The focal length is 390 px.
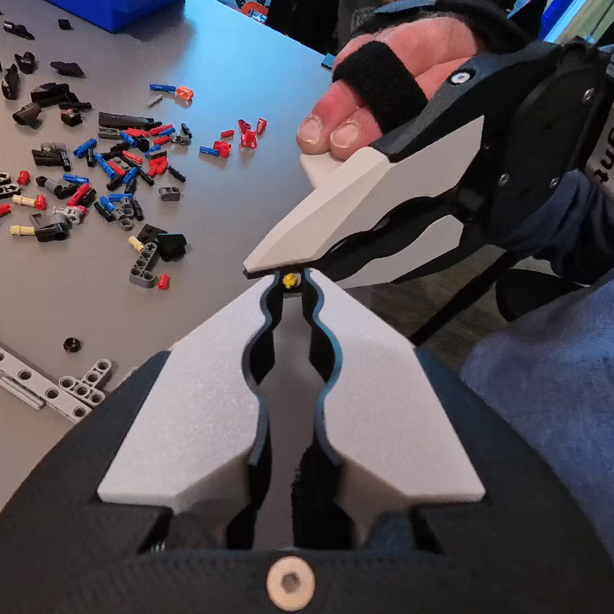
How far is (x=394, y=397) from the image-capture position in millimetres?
82

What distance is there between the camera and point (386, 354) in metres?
0.093

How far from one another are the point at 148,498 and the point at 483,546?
0.052 meters

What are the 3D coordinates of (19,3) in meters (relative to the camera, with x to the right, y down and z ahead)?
(-0.278, -0.293, 0.372)

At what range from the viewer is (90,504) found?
0.198 ft

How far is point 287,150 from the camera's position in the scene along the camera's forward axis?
0.396m

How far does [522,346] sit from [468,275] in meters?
1.569

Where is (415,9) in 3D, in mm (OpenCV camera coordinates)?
(49, -135, 181)

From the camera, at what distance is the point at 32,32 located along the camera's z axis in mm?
353

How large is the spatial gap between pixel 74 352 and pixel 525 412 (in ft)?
0.854

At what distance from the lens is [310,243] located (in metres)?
0.145

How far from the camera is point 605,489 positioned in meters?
0.182

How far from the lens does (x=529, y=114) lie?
0.149 meters

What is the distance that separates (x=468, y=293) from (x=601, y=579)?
27.28 inches

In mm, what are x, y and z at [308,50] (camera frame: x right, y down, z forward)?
(2, -368, 567)

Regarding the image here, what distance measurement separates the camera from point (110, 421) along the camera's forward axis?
0.244 feet
